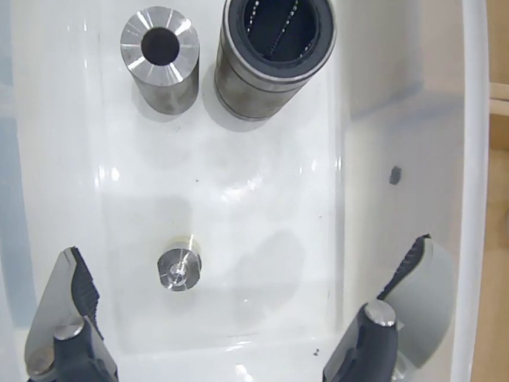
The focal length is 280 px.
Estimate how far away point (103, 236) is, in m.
0.19
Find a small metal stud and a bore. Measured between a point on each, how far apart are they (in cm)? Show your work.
Small metal stud: at (179, 269), depth ≈ 14.8 cm
Bore: at (159, 58), depth ≈ 14.1 cm
Gap across the image ≈ 10.9 cm
Depth gap = 14.8 - 14.1 = 0.7 cm
Total distance = √(gap across the image² + depth gap²) = √(10.9² + 0.7²) = 10.9 cm
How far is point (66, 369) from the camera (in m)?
0.07
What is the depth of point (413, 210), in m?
0.14
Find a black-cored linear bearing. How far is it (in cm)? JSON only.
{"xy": [277, 41], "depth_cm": 15.2}
